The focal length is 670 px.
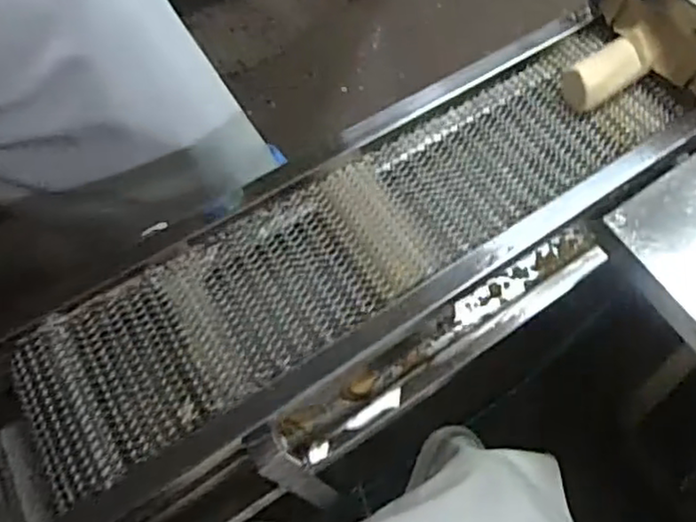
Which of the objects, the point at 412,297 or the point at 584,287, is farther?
the point at 584,287

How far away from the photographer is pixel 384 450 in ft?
3.375

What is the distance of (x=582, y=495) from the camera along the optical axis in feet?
3.444

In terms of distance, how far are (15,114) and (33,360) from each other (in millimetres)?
278

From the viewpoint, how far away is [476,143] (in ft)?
2.157

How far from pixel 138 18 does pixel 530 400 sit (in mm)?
771

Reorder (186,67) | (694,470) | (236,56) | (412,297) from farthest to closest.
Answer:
(236,56) → (694,470) → (186,67) → (412,297)

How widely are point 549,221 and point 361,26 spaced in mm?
1290

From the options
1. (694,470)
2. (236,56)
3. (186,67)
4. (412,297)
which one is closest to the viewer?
(412,297)

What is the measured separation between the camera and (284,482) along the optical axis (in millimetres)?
658

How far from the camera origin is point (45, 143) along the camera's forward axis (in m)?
0.836

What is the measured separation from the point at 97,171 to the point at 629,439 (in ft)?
2.780

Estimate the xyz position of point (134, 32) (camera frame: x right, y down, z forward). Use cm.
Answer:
(-22.5, -25.3, 77.0)

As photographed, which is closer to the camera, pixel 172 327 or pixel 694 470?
pixel 172 327

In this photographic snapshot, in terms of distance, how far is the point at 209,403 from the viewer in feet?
1.934

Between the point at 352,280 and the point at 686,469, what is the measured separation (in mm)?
694

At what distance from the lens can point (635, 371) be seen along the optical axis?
102.4 centimetres

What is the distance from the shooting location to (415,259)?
614mm

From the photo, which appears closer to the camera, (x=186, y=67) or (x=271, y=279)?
(x=271, y=279)

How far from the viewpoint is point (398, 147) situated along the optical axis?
0.673 m

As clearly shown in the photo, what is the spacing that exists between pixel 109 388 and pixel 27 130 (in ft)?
1.107

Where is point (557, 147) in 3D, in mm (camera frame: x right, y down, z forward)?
(207, -112, 634)

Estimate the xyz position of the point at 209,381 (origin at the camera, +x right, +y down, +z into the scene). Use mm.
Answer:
(-104, 93, 598)
